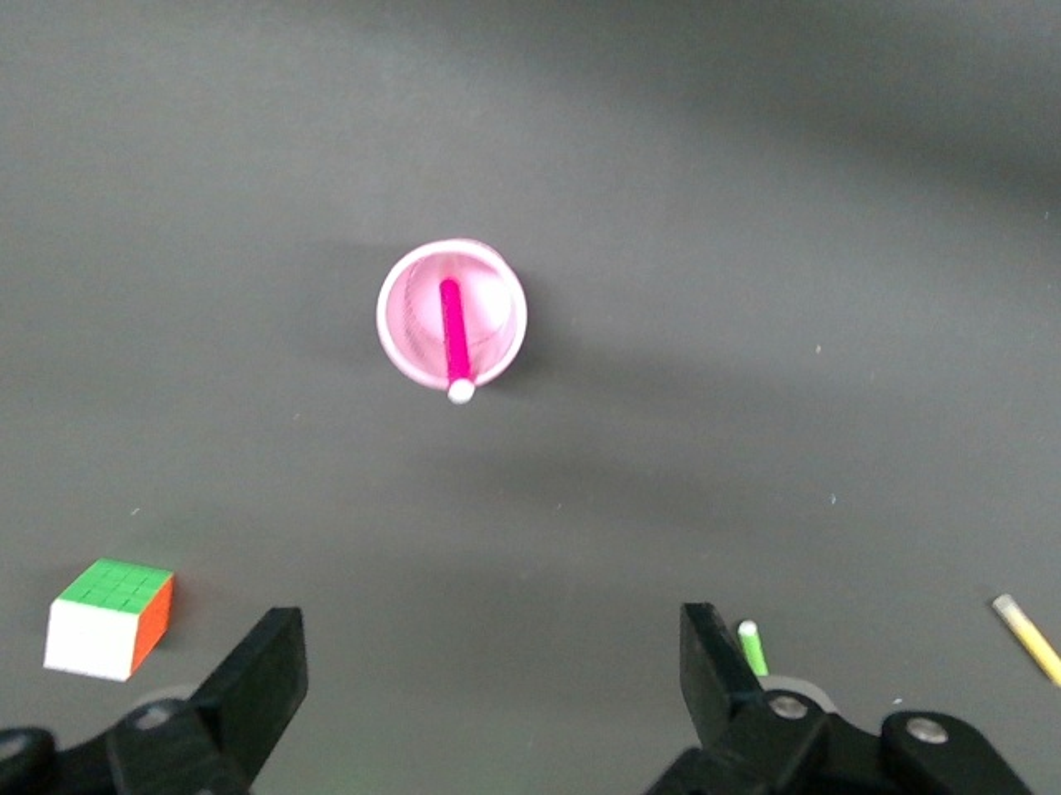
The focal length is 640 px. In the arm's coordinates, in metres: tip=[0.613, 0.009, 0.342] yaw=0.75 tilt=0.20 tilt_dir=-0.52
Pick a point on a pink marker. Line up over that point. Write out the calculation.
Pink marker: at (458, 365)
Going straight down, the gripper lands at: (495, 363)
Offset right in the image ≈ -0.023 m
Offset up in the image ≈ 0.021 m
Image right, in the arm's axes = (cos(yaw), sin(yaw)) = (cos(0.75), sin(0.75)) = (0.732, 0.682)
Image up, in the arm's axes = (-sin(yaw), cos(yaw)) = (-0.682, 0.732)
Move = offset right × image right + offset up × image up = -0.023 × (0.732, 0.682) + 0.021 × (-0.682, 0.732) = (-0.031, 0.000) m
New position = tip + move = (0.613, 0.009) + (-0.031, 0.000) = (0.582, 0.009) m
Distance to move = √((-0.031)² + 0.000²) = 0.031 m
Lined up before the move (within 0.02 m)? 0.031 ≥ 0.02, so no
